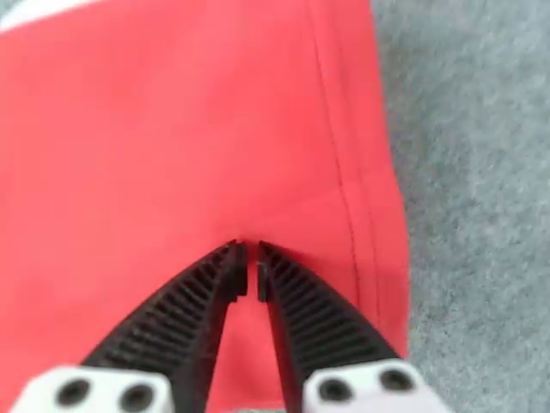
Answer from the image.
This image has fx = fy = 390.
How far away from the viewer does the spot at (320, 218) sit? Tell me briefly.
Approximately 16.1 cm.
How far away from the viewer does the spot at (332, 222) sit? Tell me briefly.
Approximately 16.1 cm.
How far away from the viewer does the spot at (40, 157) sit? Tell me briefly.
Approximately 15.9 cm.
How far away from the viewer does the spot at (148, 226) sit? Tell me briefly.
Approximately 16.0 cm.
How far away from the viewer does the spot at (520, 274) sit? Tell me briefly.
Approximately 18.7 cm.
How far away from the viewer does the spot at (89, 210) sit? Tell me briefly.
Approximately 15.9 cm.
